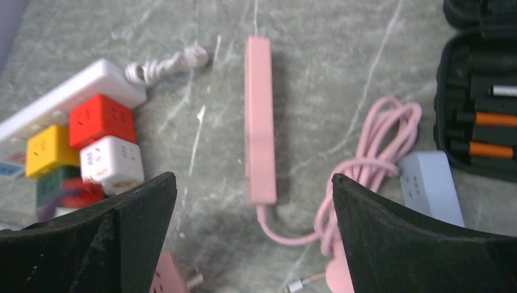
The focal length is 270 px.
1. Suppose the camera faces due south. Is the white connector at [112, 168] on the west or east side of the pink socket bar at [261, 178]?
east
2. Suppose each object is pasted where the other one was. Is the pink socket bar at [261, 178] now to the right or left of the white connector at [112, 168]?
left
